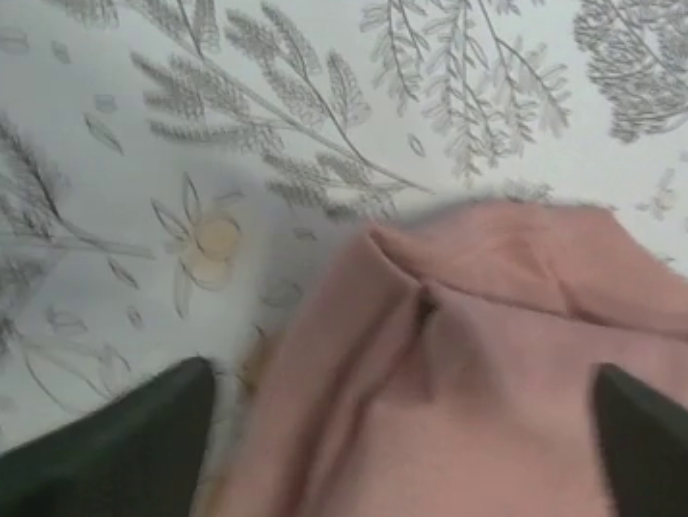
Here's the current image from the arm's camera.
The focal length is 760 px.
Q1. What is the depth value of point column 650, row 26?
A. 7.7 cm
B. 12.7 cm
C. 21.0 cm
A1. C. 21.0 cm

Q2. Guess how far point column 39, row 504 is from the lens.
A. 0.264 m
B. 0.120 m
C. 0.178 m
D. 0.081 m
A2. D. 0.081 m

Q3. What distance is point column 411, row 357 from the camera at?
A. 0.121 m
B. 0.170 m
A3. B. 0.170 m

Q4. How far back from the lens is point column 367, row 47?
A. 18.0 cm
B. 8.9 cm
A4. A. 18.0 cm

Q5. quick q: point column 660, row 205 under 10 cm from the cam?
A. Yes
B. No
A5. B. No

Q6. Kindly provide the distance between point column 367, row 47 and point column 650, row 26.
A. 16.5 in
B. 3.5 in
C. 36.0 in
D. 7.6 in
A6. B. 3.5 in

